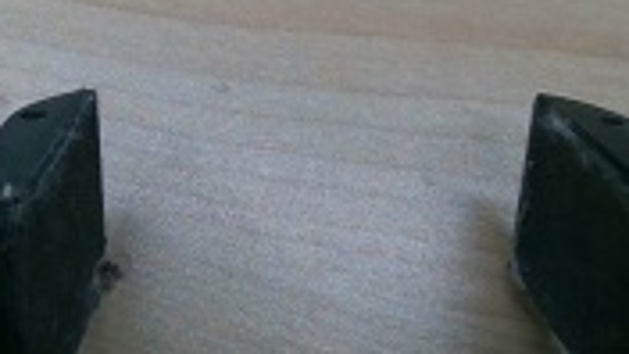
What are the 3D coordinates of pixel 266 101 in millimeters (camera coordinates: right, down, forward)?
(-7, -11, 117)

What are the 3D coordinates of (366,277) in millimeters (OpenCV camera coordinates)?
(7, 13, 106)

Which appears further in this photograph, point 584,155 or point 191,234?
point 191,234

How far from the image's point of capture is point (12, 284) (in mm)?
64

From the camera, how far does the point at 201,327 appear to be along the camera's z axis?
10.1cm

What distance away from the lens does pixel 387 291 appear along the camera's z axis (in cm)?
10.5

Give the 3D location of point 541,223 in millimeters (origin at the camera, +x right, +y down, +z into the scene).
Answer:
(25, 5, 90)

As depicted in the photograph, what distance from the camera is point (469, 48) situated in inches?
4.87

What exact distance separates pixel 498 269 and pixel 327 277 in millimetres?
23

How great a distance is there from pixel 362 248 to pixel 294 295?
0.037 feet

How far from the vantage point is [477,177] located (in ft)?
0.373

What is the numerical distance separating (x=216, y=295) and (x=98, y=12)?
51mm

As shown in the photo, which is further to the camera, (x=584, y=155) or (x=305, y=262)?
(x=305, y=262)

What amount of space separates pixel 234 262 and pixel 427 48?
46mm

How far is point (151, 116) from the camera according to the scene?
0.114 meters

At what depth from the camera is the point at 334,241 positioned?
108mm

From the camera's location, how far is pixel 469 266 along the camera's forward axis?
0.354 feet

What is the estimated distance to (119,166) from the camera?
0.362ft

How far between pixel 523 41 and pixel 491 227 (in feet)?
0.108

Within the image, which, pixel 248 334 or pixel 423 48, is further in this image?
pixel 423 48
